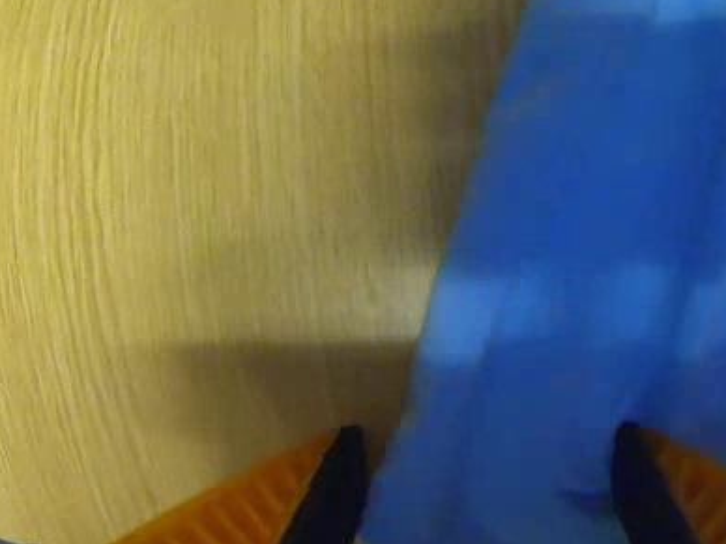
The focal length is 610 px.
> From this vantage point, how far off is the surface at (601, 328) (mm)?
Looks like 137mm.
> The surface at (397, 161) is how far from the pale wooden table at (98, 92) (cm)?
It comes to 9.8cm.
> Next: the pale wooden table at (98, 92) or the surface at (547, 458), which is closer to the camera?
I'd say the surface at (547, 458).
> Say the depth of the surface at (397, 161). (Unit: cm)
Roughly 15.4cm from the viewpoint.
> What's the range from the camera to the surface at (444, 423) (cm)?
That's 14.7cm.
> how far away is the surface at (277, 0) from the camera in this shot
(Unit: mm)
159mm from the camera.
